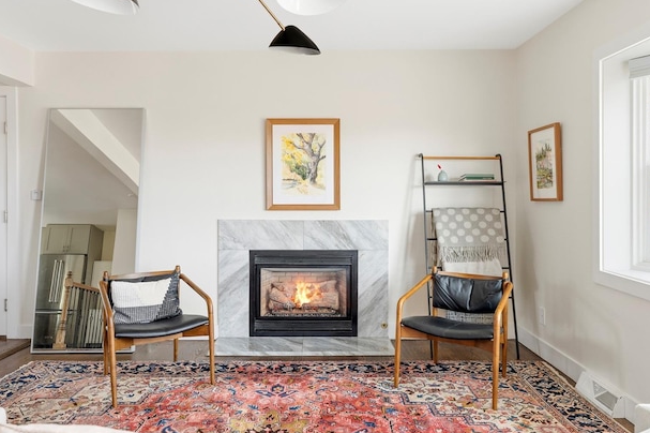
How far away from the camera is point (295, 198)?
13.4 feet

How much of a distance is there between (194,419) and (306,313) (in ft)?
5.58

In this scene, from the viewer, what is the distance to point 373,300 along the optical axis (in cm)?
410

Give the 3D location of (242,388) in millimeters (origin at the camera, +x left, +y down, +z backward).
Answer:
(557, 1159, -3021)

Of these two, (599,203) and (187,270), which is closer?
(599,203)

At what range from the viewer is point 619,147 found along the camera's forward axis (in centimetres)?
286

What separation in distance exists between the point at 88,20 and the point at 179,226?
1.78 metres

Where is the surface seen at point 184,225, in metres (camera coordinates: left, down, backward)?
(1.28, 0.08, -4.09)

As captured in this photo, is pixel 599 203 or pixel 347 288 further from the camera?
pixel 347 288

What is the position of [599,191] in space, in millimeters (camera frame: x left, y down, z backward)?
(-1741, -160, -2873)

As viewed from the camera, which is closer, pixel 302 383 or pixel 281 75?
pixel 302 383

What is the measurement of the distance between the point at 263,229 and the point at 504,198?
2.19 metres

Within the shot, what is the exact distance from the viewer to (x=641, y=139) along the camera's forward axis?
2.82 m

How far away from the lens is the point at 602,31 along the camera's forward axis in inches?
113

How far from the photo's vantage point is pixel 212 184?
408cm

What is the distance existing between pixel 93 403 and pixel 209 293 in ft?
4.72

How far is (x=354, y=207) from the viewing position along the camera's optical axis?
4.10 metres

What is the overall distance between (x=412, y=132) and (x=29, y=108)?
350 cm

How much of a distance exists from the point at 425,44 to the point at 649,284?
8.31 feet

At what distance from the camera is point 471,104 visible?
4.09 meters

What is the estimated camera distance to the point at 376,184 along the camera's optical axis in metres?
4.10
